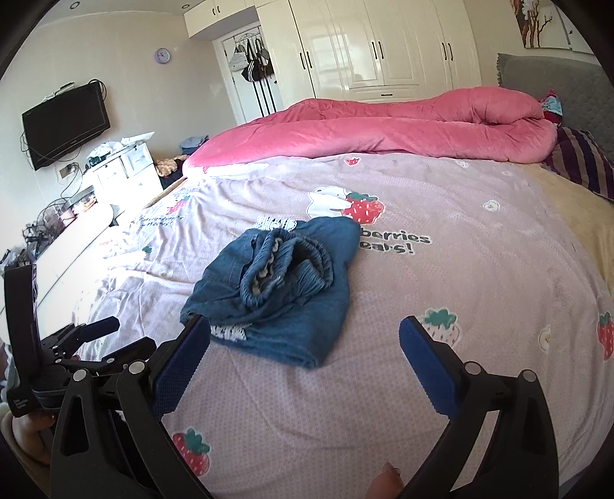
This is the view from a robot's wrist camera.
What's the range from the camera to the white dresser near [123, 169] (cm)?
~125.3 centimeters
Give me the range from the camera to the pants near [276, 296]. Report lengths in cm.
~23.7 centimeters
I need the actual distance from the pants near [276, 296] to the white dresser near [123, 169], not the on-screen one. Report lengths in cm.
~176.9 centimeters
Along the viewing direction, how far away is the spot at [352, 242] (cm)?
~30.6 centimeters
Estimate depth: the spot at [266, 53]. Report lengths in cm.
~230.9 centimeters
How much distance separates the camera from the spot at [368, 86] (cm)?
~202.6 centimeters
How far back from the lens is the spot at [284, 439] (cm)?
~15.5 centimeters
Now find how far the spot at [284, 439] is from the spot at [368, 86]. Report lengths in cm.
~281.0 centimeters
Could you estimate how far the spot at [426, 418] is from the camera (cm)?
~13.6 centimeters
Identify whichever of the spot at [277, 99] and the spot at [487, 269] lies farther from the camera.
the spot at [277, 99]
